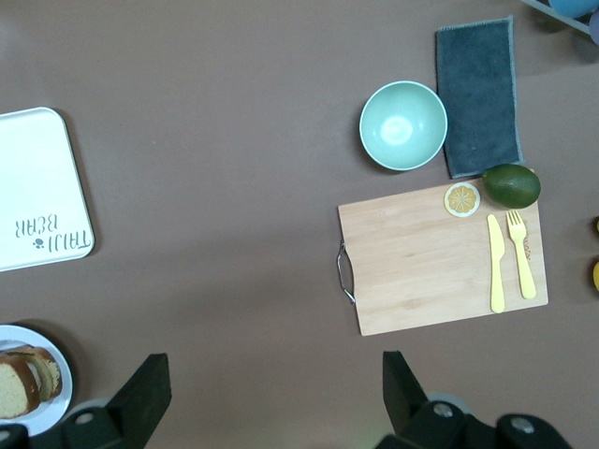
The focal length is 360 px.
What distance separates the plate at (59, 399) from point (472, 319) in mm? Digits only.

763

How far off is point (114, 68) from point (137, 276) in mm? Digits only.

359

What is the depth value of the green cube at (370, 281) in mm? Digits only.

Not visible

